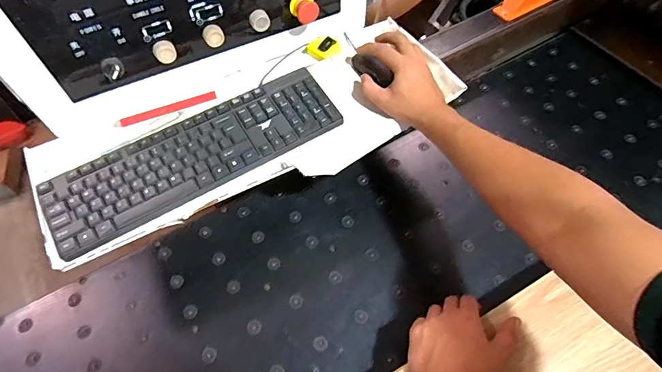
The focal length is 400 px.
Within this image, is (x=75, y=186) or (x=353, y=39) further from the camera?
(x=353, y=39)

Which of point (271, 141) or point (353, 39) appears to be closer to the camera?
point (271, 141)

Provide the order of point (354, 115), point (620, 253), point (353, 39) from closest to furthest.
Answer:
point (620, 253), point (354, 115), point (353, 39)

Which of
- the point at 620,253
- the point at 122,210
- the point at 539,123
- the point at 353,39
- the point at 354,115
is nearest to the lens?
the point at 620,253

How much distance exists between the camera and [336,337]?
0.600 metres

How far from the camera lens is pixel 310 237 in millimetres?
690

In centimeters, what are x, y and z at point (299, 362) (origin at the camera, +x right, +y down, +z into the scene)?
(-4.6, 25.8, 58.3)

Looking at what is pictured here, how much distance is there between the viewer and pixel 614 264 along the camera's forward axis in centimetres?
33.5

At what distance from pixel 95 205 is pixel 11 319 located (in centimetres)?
26.4

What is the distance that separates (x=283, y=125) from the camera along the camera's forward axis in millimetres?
604

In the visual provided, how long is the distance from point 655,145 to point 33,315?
1154 millimetres

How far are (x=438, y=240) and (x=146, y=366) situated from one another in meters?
0.498

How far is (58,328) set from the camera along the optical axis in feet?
2.015

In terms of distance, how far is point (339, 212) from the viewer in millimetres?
719

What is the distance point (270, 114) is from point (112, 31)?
249 millimetres

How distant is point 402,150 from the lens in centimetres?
79.9

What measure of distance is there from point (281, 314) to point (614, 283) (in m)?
0.442

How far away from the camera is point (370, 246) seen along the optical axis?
27.03 inches

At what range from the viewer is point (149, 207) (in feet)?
1.776

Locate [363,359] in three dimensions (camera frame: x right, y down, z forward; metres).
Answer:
(0.048, 0.255, 0.584)

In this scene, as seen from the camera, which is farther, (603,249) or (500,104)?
(500,104)

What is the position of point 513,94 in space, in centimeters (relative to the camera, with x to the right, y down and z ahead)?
(39.5, -19.9, 86.3)

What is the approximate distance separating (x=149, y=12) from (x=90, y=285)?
0.441 m
